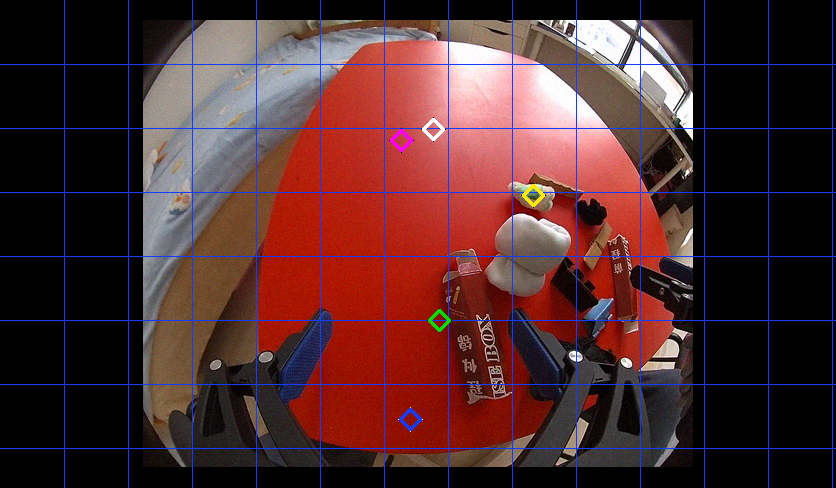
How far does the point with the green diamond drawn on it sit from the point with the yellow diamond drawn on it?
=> 0.113 m
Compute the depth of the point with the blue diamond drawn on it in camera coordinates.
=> 0.100 m
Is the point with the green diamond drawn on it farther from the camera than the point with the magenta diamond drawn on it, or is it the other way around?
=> the point with the magenta diamond drawn on it
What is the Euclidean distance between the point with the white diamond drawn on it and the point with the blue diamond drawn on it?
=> 0.240 m
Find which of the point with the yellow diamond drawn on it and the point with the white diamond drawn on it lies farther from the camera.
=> the point with the white diamond drawn on it
